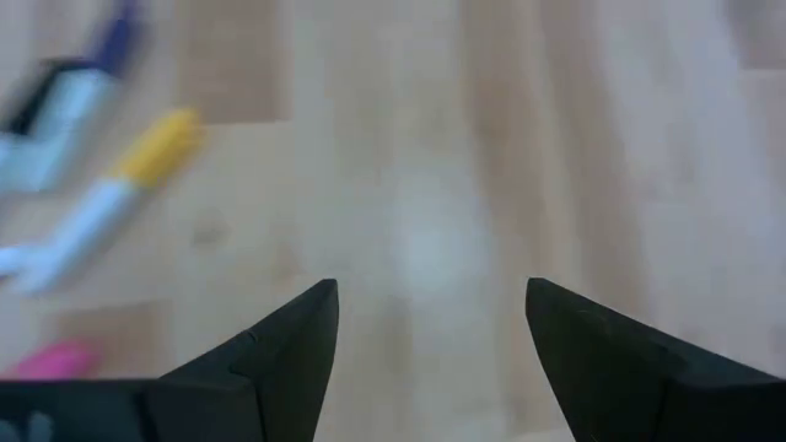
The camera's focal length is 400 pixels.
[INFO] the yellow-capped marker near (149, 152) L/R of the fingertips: left
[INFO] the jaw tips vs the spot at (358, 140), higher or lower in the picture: lower
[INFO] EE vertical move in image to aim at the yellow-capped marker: up
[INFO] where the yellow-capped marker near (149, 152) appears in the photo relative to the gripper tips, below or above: above
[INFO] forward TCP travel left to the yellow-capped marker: 5.7 centimeters
